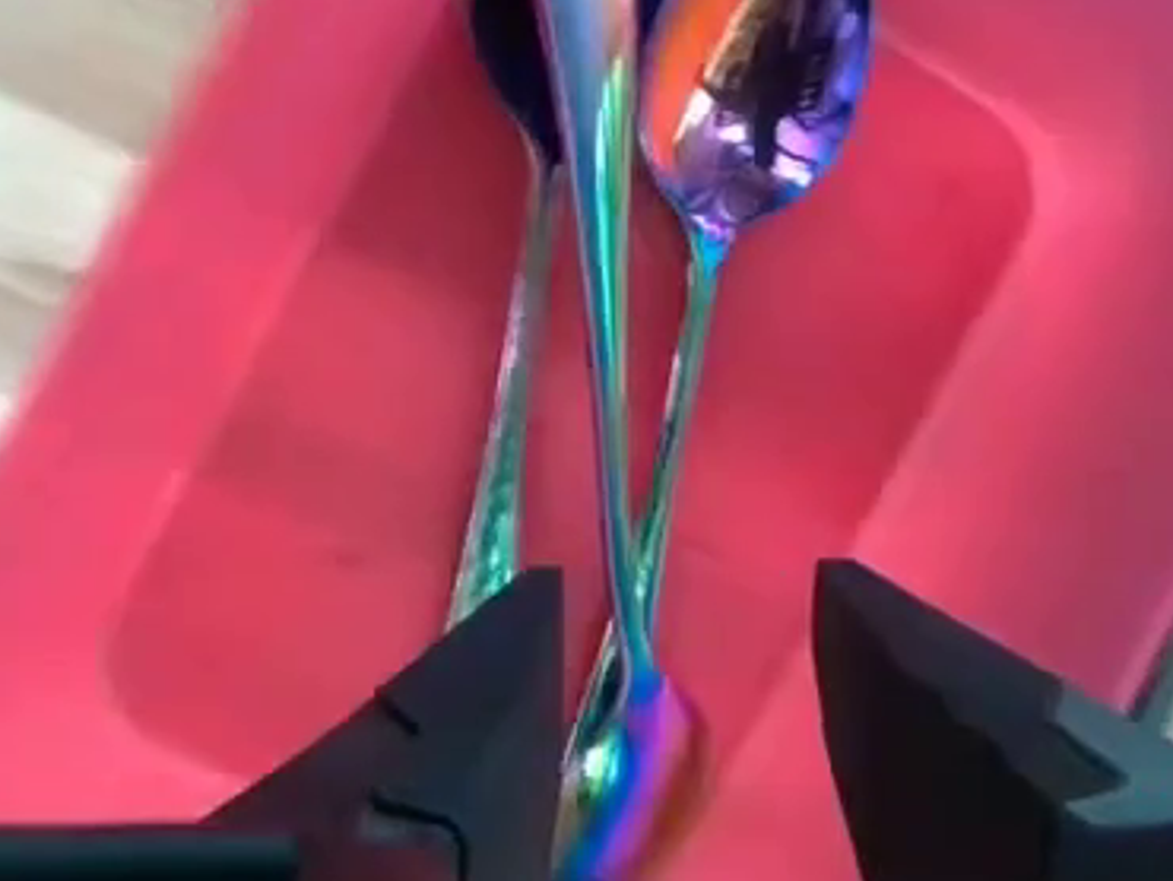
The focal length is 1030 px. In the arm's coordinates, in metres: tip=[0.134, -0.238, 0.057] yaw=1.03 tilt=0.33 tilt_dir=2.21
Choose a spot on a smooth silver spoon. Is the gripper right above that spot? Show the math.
Smooth silver spoon: pixel (762, 30)
Where the gripper would land: (615, 528)
Gap right in the image ~ 0.019 m
Gap up in the image ~ 0.077 m
Image right, in the arm's axes = (cos(yaw), sin(yaw)) = (cos(1.03), sin(1.03)) = (0.515, 0.857)
Image up, in the arm's axes = (-sin(yaw), cos(yaw)) = (-0.857, 0.515)
Move = gap right * image right + gap up * image up = 0.019 * (0.515, 0.857) + 0.077 * (-0.857, 0.515) = (-0.056, 0.056) m
Goal = tip + move = (0.134, -0.238) + (-0.056, 0.056) = (0.078, -0.182) m
Distance to move = sqrt((-0.056)**2 + 0.056**2) = 0.079 m
Lined up (within 0.02 m)? 0.079 >= 0.02, so no
